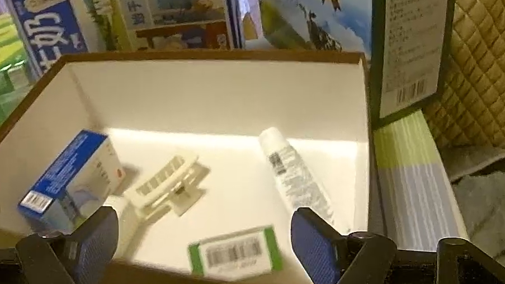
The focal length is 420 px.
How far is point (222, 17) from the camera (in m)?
0.464
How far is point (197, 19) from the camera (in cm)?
46.9
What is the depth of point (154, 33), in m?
0.487
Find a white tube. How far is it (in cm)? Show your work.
Position in the image: (297, 186)
Endpoints: (278, 190), (308, 169)
Apparent size = √((308 - 278)² + (190 - 169)²) = 37 px
Real size ≈ 3.7 cm
Depth = focal length × real size / apparent size = 420 × 3.7 / 37 = 42.0 cm
